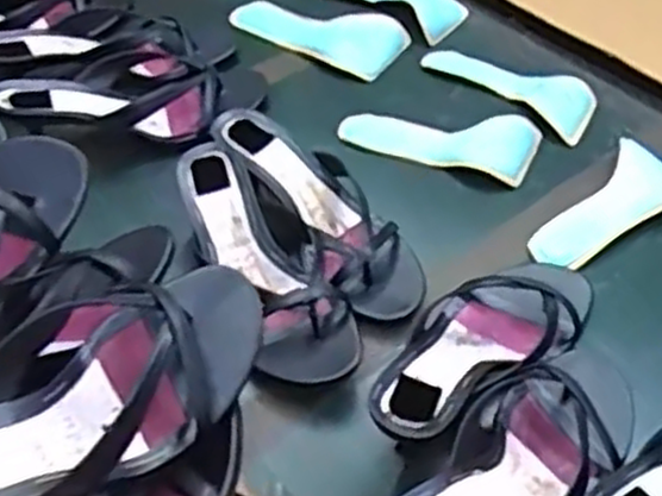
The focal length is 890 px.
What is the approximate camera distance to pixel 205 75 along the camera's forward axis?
2.840ft

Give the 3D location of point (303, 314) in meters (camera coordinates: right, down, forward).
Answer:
(-0.021, 0.051, 0.684)

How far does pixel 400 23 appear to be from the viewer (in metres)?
1.004

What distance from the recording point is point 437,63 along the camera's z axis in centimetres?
96.5

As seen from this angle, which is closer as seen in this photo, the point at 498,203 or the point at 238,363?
the point at 238,363

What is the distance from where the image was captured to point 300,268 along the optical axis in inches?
27.61

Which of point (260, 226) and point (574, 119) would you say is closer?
point (260, 226)

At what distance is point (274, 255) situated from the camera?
70.8cm

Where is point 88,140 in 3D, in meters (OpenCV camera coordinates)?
(-0.227, -0.100, 0.828)

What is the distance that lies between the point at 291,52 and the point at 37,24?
0.885ft

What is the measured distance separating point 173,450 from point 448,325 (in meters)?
0.274

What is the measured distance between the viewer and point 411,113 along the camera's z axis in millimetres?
900

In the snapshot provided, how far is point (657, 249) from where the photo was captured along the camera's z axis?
76.5 cm

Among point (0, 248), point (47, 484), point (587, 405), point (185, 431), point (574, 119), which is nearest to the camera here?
point (47, 484)

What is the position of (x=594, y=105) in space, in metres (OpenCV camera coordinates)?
(0.270, -0.147, 0.911)

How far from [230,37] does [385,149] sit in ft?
0.815

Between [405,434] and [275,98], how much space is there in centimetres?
44.5

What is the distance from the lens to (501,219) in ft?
2.604

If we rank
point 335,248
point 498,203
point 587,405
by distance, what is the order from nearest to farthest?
point 587,405 < point 335,248 < point 498,203

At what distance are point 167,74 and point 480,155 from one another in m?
0.333

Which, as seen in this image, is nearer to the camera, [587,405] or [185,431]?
[185,431]

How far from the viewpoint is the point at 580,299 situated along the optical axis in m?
0.720

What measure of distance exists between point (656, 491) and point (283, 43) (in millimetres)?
619
